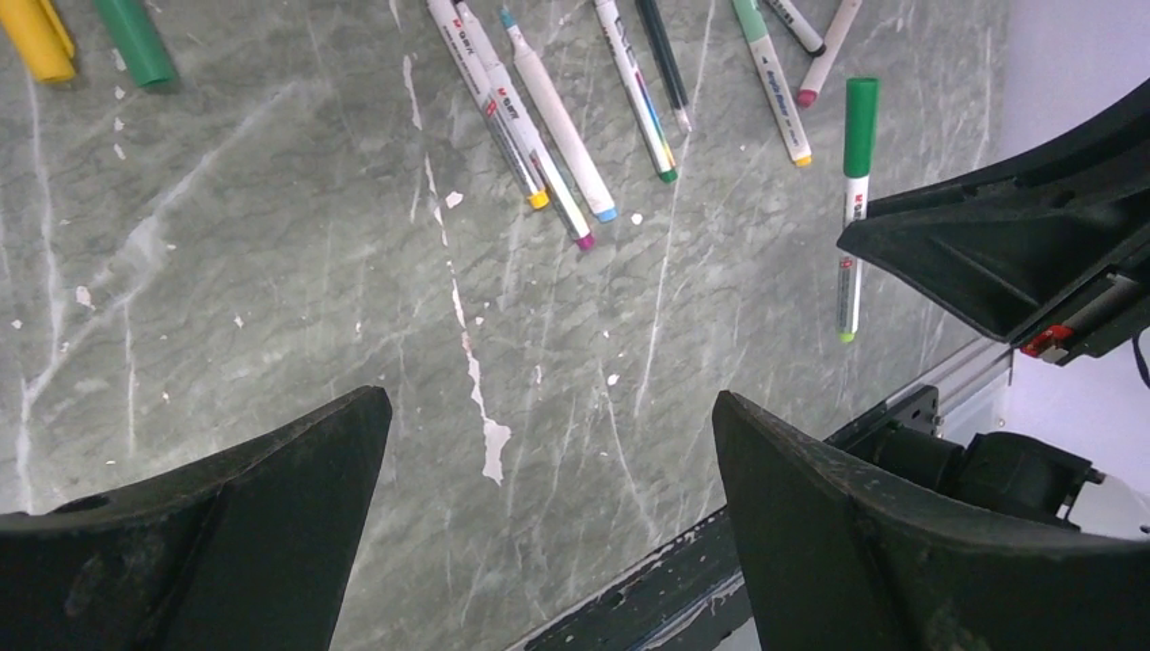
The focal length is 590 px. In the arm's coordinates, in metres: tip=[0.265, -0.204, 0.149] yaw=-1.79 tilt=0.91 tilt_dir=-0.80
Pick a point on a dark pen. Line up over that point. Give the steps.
Dark pen: at (673, 77)
Where the gripper would land: (380, 322)
Offset right in the image: about 0.164 m
Offset up in the image: about 0.127 m
Image right, in the arm's axes = (cos(yaw), sin(yaw)) = (cos(-1.79), sin(-1.79)) = (-0.217, -0.976)
Image up, in the arm's axes = (-sin(yaw), cos(yaw)) = (0.976, -0.217)
Move = offset right * image right + offset up * image up = 0.164 * (-0.217, -0.976) + 0.127 * (0.976, -0.217) = (0.088, -0.188) m
Goal = tip + move = (0.265, -0.204) + (0.088, -0.188) = (0.353, -0.392) m
Distance to move = sqrt(0.088^2 + (-0.188)^2) = 0.208 m
Lined up already (within 0.02 m)? 0.208 >= 0.02, so no
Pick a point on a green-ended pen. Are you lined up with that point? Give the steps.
Green-ended pen: at (864, 84)
Where the gripper would land: (380, 322)
Offset right in the image: about 0.147 m
Offset up in the image: about 0.098 m
Image right, in the arm's axes = (cos(yaw), sin(yaw)) = (cos(-1.79), sin(-1.79)) = (-0.217, -0.976)
Image up, in the arm's axes = (-sin(yaw), cos(yaw)) = (0.976, -0.217)
Move = offset right * image right + offset up * image up = 0.147 * (-0.217, -0.976) + 0.098 * (0.976, -0.217) = (0.064, -0.165) m
Goal = tip + move = (0.265, -0.204) + (0.064, -0.165) = (0.329, -0.369) m
Distance to move = sqrt(0.064^2 + (-0.165)^2) = 0.177 m
Lined up (within 0.02 m)? 0.177 >= 0.02, so no
